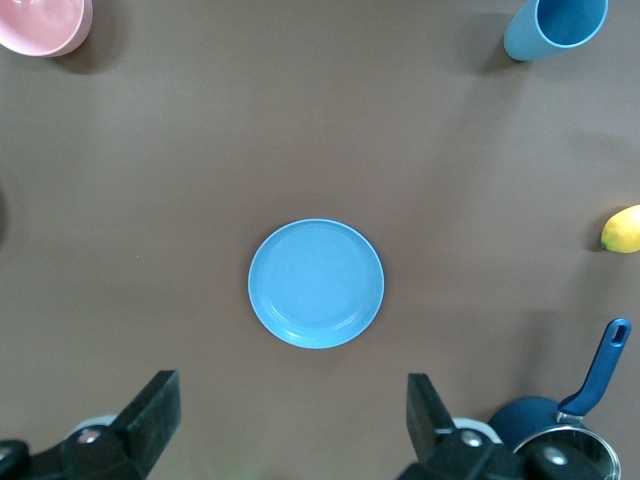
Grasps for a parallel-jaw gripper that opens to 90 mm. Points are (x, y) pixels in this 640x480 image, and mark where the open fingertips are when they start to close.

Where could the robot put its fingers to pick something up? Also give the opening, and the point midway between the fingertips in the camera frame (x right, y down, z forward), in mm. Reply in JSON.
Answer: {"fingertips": [[329, 320], [334, 348]], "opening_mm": 48, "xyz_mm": [15, 144, 600]}

